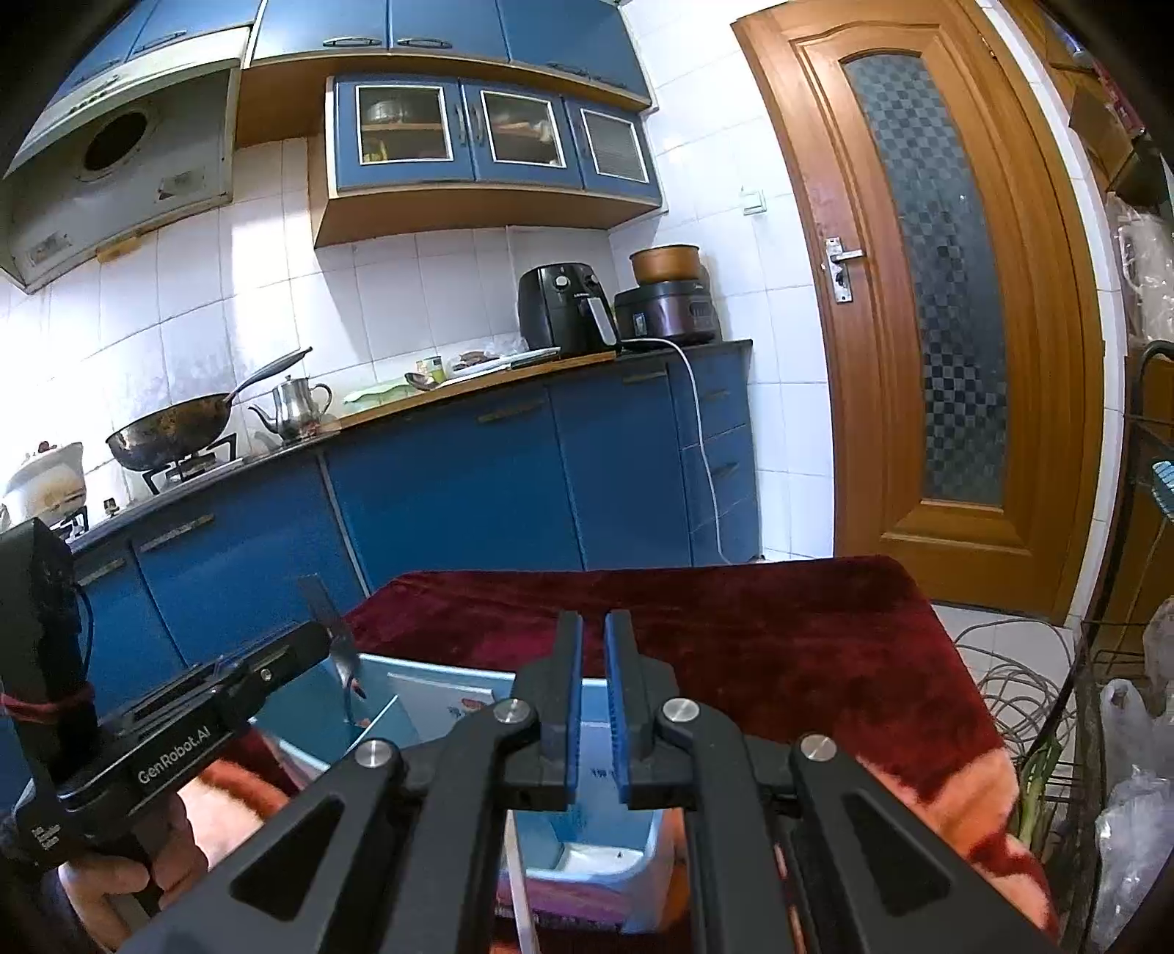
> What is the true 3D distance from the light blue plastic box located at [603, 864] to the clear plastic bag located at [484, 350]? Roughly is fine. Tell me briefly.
Somewhere around 134 centimeters.
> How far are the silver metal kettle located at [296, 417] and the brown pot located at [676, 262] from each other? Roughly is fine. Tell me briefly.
They're about 113 centimeters apart.
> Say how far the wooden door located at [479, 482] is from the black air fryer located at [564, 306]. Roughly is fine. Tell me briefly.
~57 centimeters
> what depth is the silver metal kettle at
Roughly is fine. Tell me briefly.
Depth: 91 centimeters.
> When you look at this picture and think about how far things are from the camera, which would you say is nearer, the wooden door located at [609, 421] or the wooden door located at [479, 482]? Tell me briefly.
The wooden door located at [479, 482] is nearer.
